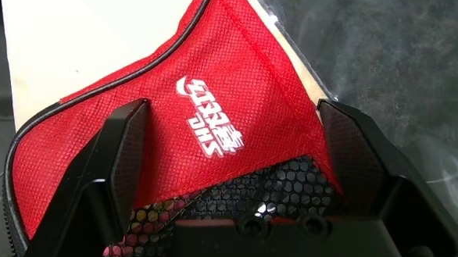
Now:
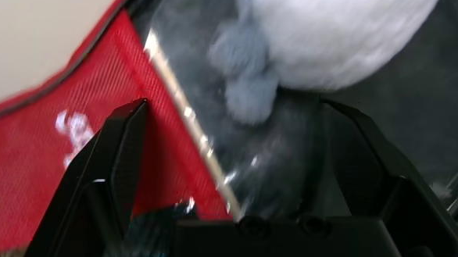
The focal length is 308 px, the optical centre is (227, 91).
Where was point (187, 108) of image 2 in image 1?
[303, 68]
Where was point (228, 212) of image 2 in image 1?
hidden
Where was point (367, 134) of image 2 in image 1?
on the gripper
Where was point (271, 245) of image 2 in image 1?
on the gripper
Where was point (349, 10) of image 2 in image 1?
out of view
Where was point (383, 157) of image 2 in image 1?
on the gripper
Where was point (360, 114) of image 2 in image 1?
on the gripper
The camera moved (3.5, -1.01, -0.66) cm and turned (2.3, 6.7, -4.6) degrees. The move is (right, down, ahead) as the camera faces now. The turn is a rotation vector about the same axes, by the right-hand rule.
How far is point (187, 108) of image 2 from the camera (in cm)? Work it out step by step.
Same point in image 1: (303, 68)
Lens distortion: small
With the camera's turn undone = (303, 68) rotated by (-2.3, -6.7, 4.6) degrees = (267, 85)
Shift in x = 267 - 187 = 80 px
Pixels from centre = 267 - 227 = 40 px
Depth = (focal length * move right - pixels from centre * move ahead) / shift = (308 * 3.5 - 40 * (-0.66)) / 80 = (1078 - (-26.4)) / 80 = 1104.4 / 80 = 13.8 cm
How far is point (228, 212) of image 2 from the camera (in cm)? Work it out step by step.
Same point in image 1: hidden, so can't triangulate
Estimated depth ≈ 13.0 cm
